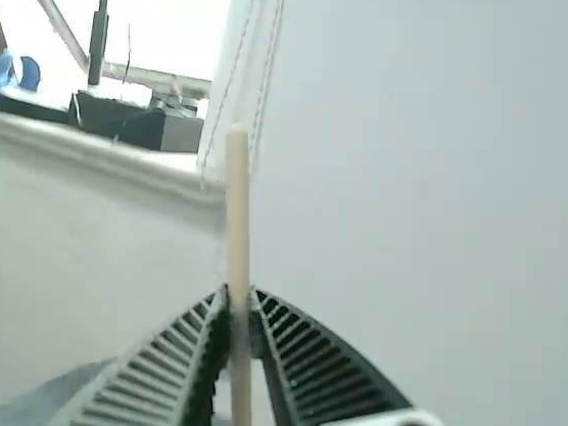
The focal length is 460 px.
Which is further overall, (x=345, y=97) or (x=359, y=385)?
(x=345, y=97)

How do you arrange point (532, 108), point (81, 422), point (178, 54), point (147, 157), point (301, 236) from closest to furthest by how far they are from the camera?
1. point (81, 422)
2. point (532, 108)
3. point (301, 236)
4. point (147, 157)
5. point (178, 54)

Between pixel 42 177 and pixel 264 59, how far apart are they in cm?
49.2

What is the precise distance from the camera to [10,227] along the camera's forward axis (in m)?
0.883

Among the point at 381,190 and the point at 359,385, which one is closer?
the point at 359,385

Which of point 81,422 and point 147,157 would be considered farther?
point 147,157

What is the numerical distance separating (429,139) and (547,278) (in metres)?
0.179

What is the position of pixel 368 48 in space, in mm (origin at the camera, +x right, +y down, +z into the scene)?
(97, -190, 536)

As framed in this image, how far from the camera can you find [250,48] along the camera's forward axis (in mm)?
618

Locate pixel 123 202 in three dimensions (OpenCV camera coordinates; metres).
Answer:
(-0.257, -0.016, 0.736)

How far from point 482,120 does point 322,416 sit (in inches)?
17.91

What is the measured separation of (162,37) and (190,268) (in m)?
0.706

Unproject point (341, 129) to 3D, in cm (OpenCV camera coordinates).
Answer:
(6.9, -10.0, 55.1)

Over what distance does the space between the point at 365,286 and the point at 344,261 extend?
0.038 metres

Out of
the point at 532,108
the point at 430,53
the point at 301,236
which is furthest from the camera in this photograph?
the point at 301,236

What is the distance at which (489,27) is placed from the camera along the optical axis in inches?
18.55

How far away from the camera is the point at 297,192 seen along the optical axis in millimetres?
578

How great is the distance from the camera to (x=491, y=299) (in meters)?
0.465

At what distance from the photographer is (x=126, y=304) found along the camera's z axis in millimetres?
730

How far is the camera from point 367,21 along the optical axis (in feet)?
1.763

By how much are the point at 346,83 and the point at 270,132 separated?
0.381ft

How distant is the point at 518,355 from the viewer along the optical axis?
453mm

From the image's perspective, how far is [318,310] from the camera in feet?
1.849
